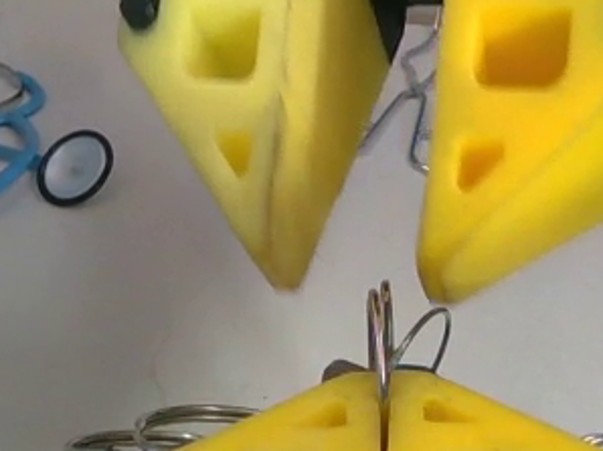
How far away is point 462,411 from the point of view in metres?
0.08

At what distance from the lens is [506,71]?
0.10 metres

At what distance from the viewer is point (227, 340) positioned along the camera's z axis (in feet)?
1.19

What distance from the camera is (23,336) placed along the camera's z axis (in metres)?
0.37

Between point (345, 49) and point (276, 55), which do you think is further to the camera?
point (345, 49)

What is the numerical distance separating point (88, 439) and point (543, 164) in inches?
10.69

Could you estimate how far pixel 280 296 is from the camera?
0.38 meters

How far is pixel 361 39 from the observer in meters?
0.13

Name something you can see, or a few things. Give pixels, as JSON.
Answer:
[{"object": "small ring", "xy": [381, 322]}]

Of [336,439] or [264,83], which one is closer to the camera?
[336,439]

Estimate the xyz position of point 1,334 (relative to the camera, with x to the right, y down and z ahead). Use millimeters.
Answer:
(-131, 47, 370)

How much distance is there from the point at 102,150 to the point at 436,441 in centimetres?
40.4

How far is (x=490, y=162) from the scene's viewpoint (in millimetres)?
90

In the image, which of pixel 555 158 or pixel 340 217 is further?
pixel 340 217

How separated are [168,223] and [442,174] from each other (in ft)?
1.16

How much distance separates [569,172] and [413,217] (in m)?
0.34

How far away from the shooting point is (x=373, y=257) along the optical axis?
1.328 ft

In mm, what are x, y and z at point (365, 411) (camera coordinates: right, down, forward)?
(7, 19, 83)
